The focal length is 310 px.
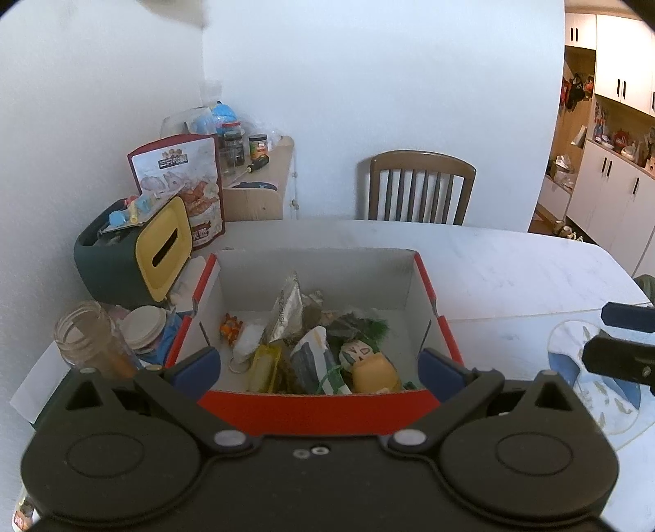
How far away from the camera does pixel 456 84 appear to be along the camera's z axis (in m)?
0.98

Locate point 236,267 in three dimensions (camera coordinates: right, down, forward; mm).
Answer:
(-117, -17, 408)

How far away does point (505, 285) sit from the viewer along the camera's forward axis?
1.681 feet

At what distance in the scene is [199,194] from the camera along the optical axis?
539 millimetres

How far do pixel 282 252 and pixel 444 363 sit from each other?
30.6cm

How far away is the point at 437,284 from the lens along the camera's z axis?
51.4 centimetres

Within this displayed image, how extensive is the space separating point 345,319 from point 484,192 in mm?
1275

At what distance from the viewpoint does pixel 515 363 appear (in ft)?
1.23

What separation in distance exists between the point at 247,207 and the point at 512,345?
0.60 m

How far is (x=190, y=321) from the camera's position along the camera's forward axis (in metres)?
0.30

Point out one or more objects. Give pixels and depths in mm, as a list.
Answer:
- red box (433, 295): 332 mm

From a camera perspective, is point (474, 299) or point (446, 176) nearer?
point (474, 299)

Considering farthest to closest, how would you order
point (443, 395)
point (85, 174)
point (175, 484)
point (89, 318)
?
point (85, 174), point (89, 318), point (443, 395), point (175, 484)

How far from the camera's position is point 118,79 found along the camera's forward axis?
1.478ft

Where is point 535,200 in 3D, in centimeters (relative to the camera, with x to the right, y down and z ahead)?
(113.5, -42.3, 130.0)

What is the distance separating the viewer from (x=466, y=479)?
43mm

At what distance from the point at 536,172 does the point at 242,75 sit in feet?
4.73

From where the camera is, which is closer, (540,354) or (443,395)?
(443,395)
